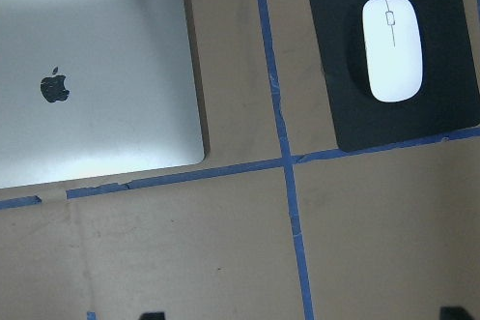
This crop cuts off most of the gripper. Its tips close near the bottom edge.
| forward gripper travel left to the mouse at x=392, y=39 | 12.9 inches |
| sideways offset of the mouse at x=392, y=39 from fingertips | right by 4.7 inches |
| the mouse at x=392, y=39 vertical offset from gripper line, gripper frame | up by 5.8 inches |
